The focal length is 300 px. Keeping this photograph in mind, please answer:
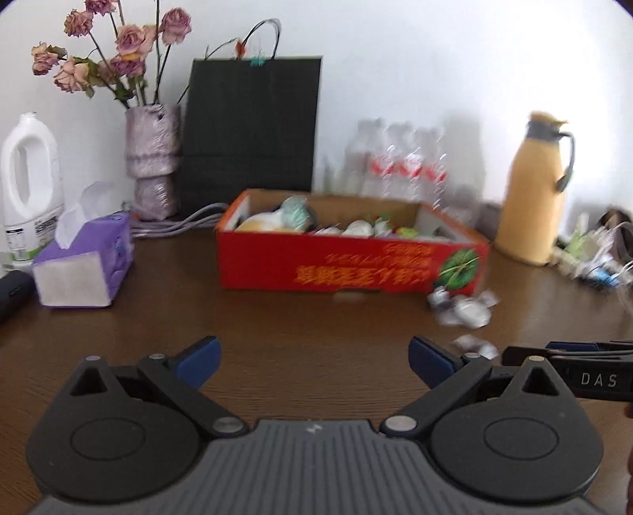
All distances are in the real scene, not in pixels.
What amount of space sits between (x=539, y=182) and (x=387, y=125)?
34.2cm

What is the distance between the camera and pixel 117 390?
6.3cm

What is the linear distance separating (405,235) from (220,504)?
0.49m

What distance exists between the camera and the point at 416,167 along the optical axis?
58.4 centimetres

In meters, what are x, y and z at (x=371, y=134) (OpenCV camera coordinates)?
(0.121, -0.283, 0.589)

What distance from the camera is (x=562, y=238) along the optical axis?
23.12 inches

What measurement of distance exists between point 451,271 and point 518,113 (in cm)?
60.8

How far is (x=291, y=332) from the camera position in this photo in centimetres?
27.0

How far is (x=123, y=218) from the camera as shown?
32.8 centimetres

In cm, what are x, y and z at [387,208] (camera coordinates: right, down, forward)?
(13.3, -10.6, 53.1)

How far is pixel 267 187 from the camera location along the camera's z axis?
53.3 cm

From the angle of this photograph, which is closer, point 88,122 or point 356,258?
point 356,258

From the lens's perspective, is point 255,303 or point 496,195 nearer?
point 255,303

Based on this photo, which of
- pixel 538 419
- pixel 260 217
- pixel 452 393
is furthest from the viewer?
pixel 260 217

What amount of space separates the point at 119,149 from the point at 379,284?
680 mm

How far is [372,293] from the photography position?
0.34 meters

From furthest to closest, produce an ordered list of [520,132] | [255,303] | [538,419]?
[520,132], [255,303], [538,419]

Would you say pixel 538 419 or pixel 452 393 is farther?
pixel 452 393

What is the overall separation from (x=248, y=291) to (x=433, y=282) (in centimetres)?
22.2

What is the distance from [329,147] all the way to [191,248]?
37.4cm

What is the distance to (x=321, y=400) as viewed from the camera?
0.20 metres

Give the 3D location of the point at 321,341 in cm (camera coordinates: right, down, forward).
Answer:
(0.5, 6.8, 26.0)

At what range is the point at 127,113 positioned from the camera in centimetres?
45.0
